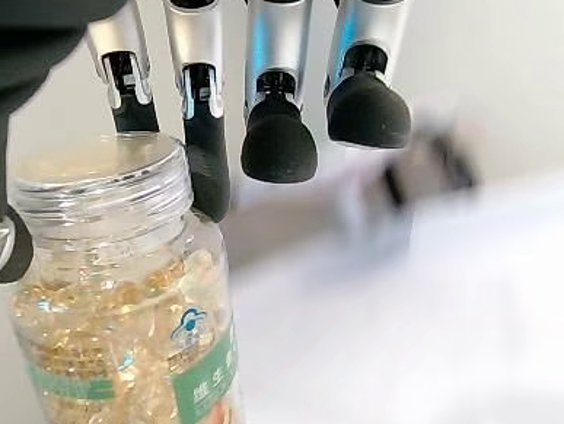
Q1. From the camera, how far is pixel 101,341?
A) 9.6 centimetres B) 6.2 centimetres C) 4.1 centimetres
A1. A)

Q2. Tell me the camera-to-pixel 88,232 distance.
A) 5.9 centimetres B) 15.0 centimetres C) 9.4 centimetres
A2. C)

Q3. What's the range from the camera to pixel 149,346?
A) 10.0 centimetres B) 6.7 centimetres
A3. A)

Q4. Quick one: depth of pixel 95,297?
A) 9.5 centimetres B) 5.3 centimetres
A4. A)

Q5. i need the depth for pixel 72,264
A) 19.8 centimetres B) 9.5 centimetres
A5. B)

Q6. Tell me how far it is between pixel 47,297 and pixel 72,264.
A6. 0.9 centimetres

